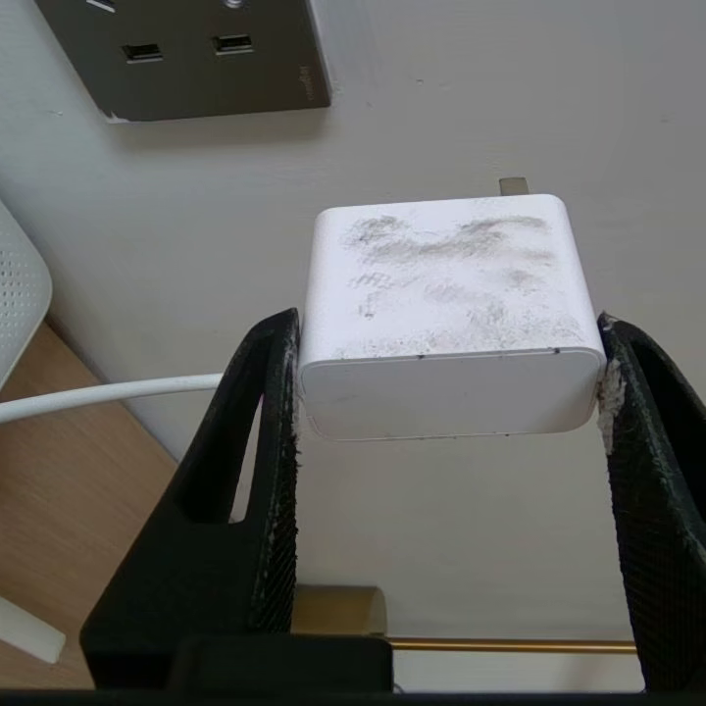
Input: The small white rounded cube-shaped adapter at (451, 341) is how far from the dark grey wall socket at (172, 57)? Measure in mm. A rough figure will do.
Output: 140
Input: I'm curious how wide the small white rounded cube-shaped adapter is. Measure in mm. A rough figure will do.
Output: 55
Input: How far away does the dark grey wall socket sit from the point where this was shot? Measure in mm. A rough figure will do.
Output: 194
